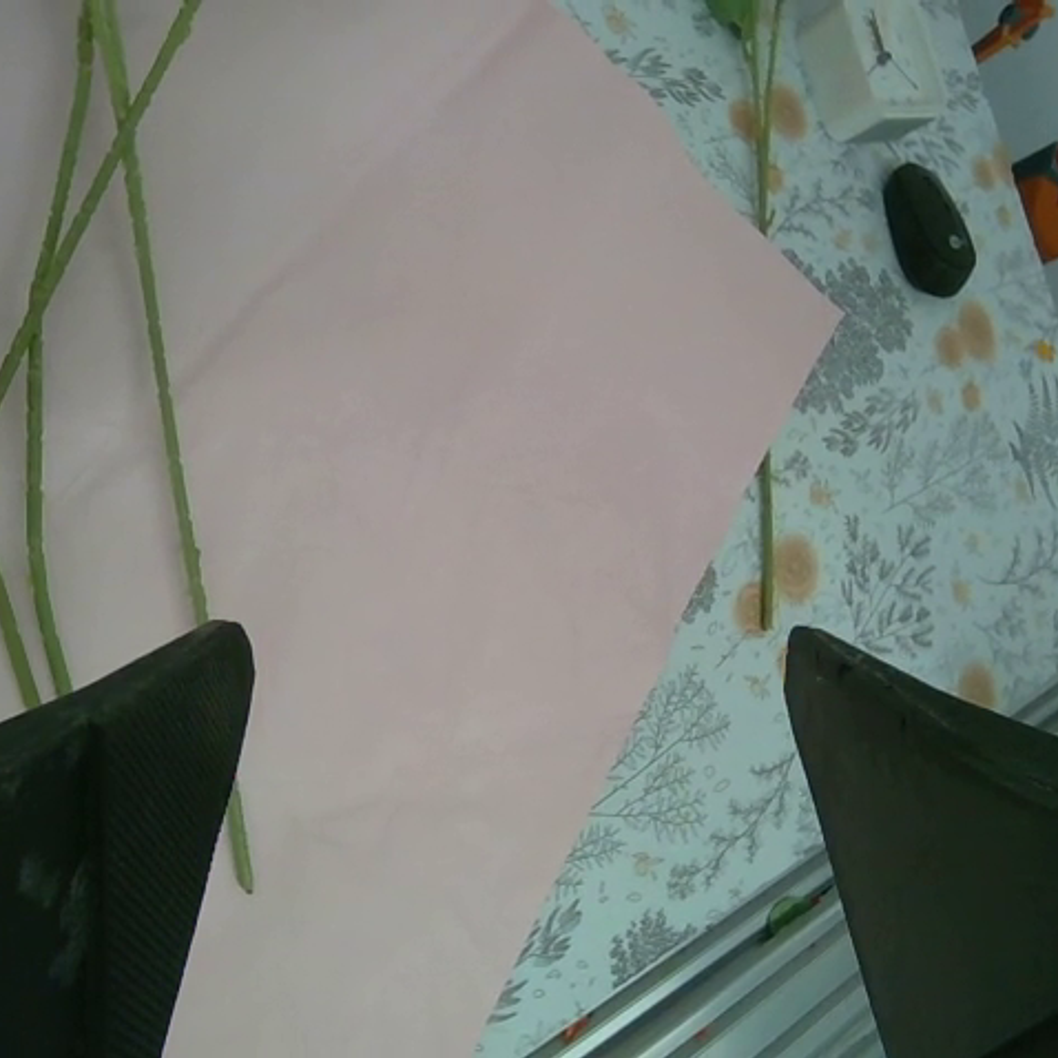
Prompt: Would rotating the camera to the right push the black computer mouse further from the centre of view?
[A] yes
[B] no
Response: B

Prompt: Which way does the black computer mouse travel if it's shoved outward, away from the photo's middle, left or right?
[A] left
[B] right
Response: B

